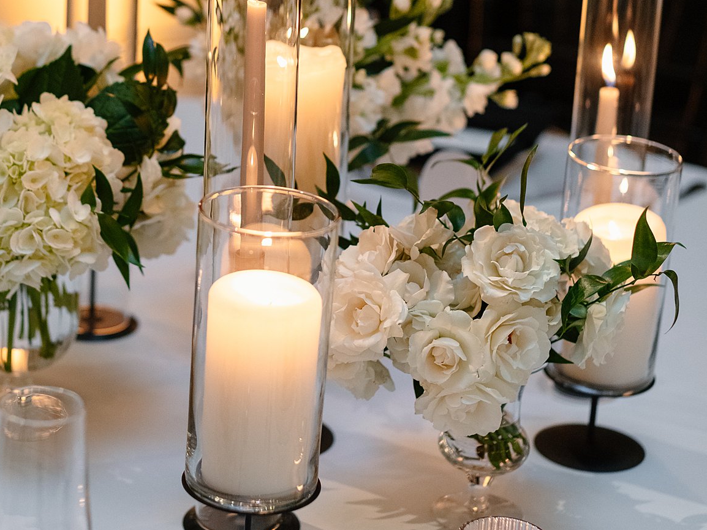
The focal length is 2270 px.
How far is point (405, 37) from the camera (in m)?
1.984
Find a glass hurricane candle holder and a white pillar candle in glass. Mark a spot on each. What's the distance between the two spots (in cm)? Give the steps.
Glass hurricane candle holder: at (257, 393), depth ≈ 142.0 cm
White pillar candle in glass: at (260, 383), depth ≈ 141.9 cm
Gap across the image ≈ 0.7 cm
Depth gap = 142.0 - 141.9 = 0.1 cm
Straight-line distance = √(gap across the image² + depth gap²) = √(0.7² + 0.1²) = 0.7 cm
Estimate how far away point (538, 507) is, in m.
1.665
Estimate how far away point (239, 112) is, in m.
1.610
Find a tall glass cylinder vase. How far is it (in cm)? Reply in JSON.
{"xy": [254, 8], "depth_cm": 158.2}
